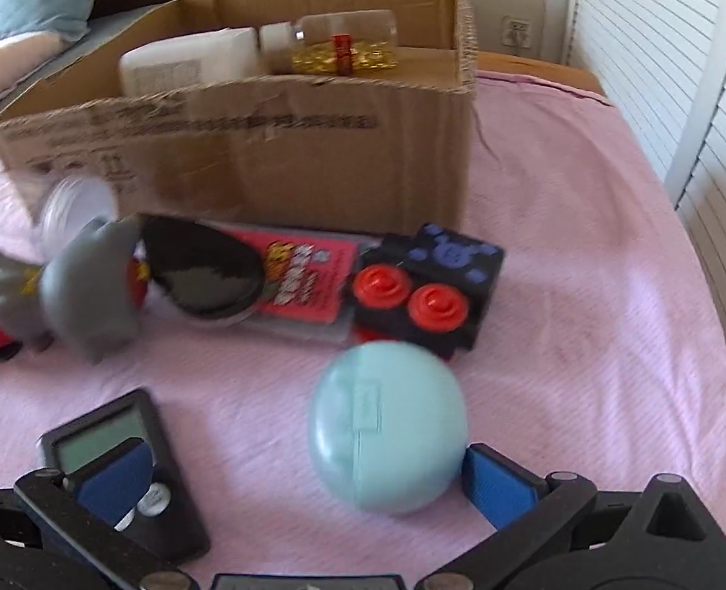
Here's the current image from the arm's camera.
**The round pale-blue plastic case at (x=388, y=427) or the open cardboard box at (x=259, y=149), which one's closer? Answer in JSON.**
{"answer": "round pale-blue plastic case"}

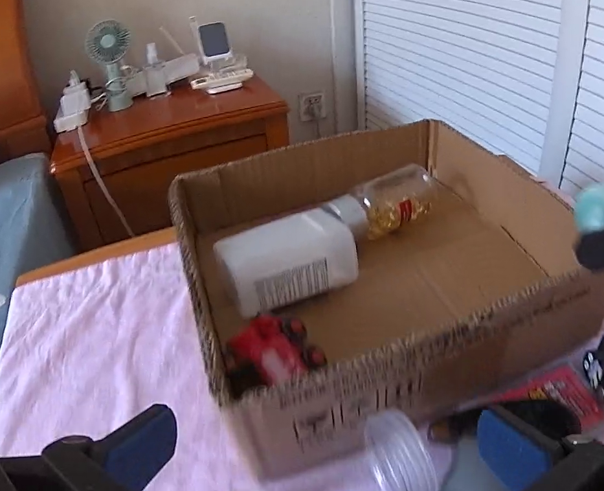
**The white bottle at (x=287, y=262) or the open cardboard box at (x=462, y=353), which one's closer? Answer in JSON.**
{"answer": "open cardboard box"}

